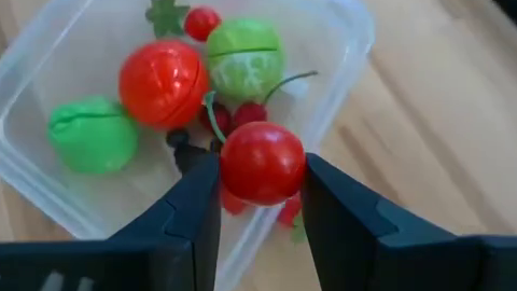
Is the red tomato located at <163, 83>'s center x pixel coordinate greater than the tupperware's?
Yes
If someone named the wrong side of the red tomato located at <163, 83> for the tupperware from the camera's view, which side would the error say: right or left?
Right
